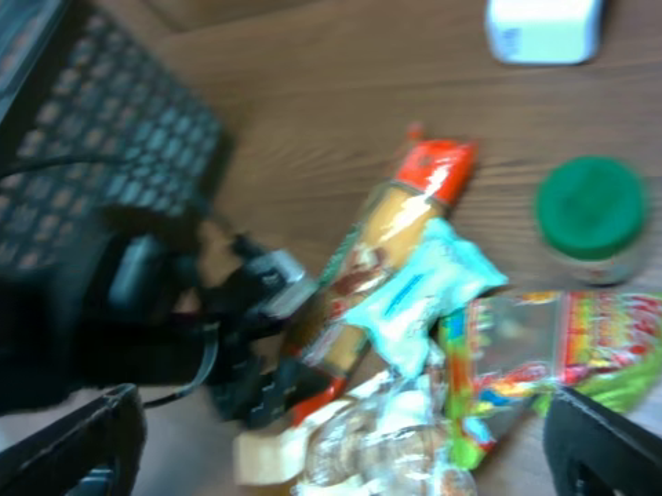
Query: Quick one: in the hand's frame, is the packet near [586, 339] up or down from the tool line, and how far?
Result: The gripper should go 9.6 centimetres down.
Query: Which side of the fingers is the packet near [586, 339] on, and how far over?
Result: Probably 15.0 centimetres to the right.
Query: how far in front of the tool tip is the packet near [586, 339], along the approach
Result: 15.5 centimetres.
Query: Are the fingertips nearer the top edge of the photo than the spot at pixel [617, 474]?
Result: Yes.
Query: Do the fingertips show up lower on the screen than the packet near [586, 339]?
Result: Yes.
